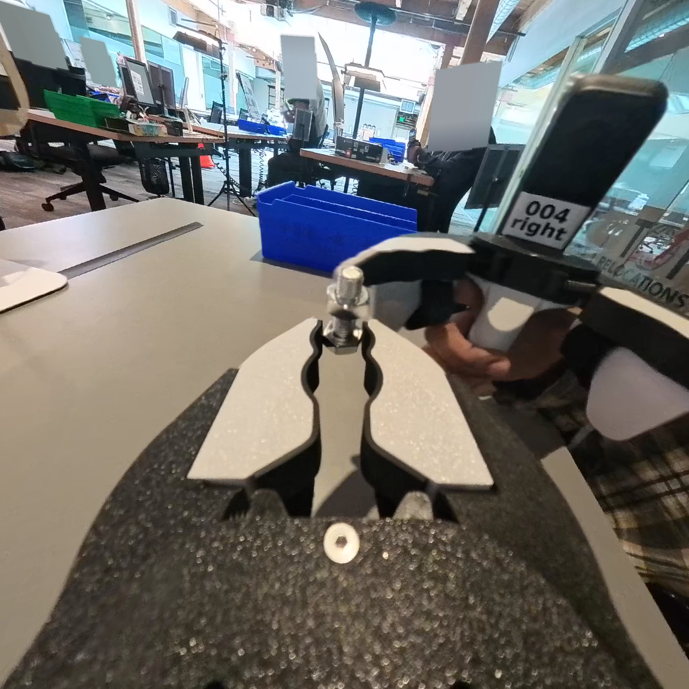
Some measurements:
what depth is the surface at (72,520) at
A: 16.3cm B: 10.4cm
A: 16.3cm
Quick one: depth of the surface at (583,88)?
A: 7.4cm B: 26.2cm C: 13.9cm
C: 13.9cm
What is the depth separation between the surface at (265,378) and the surface at (189,277), the farther of the two?
A: 53.7cm B: 32.3cm
B: 32.3cm
What is the true 3D distance from the surface at (72,520) to the surface at (265,378)?
A: 17.2cm B: 117.0cm C: 61.8cm D: 32.6cm
A: 17.2cm
Give me the range from the camera to the surface at (551,75).
A: 849.8cm B: 420.6cm C: 208.2cm
B: 420.6cm
